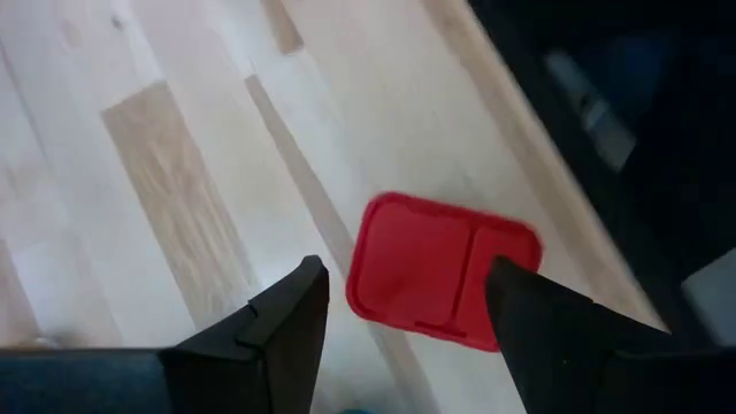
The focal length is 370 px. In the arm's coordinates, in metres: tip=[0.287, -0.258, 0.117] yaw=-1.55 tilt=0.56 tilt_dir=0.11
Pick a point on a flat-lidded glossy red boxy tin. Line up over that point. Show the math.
Flat-lidded glossy red boxy tin: pixel (443, 268)
Going straight down, the gripper lands at: (404, 278)
Error right in the image ≈ 0.014 m
Error up in the image ≈ 0.004 m
Image right, in the arm's axes = (cos(yaw), sin(yaw)) = (cos(-1.55), sin(-1.55)) = (0.021, -1.000)
Image up, in the arm's axes = (-sin(yaw), cos(yaw)) = (1.000, 0.021)
Move = error right × image right + error up × image up = 0.014 × (0.021, -1.000) + 0.004 × (1.000, 0.021) = (0.004, -0.014) m
New position = tip + move = (0.287, -0.258) + (0.004, -0.014) = (0.291, -0.272) m
Length of the move = √(0.004² + (-0.014)²) = 0.015 m
Already lined up (within 0.02 m)? 0.015 < 0.02, so yes
